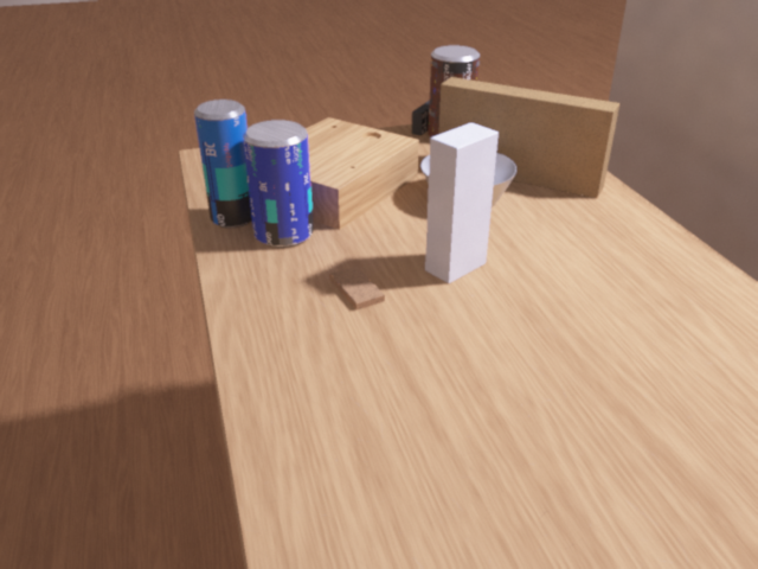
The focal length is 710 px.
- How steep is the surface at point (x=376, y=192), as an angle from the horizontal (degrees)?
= 90
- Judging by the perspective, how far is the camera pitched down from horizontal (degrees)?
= 34
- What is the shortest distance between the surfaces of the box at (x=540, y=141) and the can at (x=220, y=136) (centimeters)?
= 26.2
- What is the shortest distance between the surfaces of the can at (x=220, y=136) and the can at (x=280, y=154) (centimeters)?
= 1.3
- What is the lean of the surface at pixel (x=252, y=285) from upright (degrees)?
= 90
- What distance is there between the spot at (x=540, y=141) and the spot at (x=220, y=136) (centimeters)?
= 38.2
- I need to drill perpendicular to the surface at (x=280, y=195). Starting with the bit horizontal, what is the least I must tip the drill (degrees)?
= 0
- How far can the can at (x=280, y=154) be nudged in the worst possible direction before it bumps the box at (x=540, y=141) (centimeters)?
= 22.9
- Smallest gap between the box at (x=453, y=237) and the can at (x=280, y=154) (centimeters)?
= 13.9
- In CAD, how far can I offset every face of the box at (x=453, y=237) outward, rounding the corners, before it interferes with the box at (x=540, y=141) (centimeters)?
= 19.3
